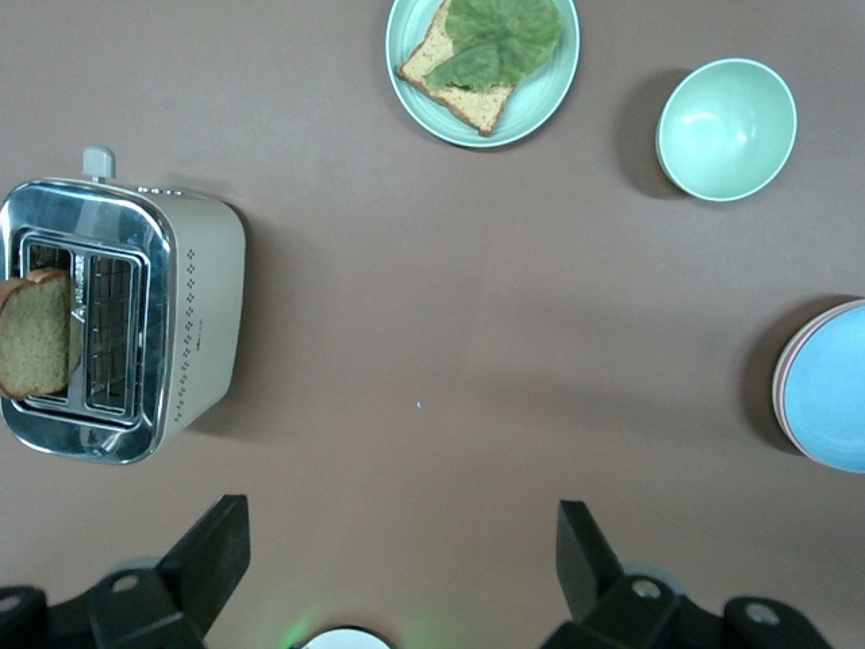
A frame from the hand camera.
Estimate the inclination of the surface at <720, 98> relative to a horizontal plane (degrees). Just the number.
25

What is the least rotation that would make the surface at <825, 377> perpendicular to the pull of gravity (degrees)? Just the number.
2

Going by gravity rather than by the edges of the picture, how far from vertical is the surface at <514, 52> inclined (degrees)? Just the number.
84

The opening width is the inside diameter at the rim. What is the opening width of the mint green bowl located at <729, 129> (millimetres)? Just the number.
126

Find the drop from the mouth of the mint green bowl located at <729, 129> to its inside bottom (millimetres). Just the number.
32

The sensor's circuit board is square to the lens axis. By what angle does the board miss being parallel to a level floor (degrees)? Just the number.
11

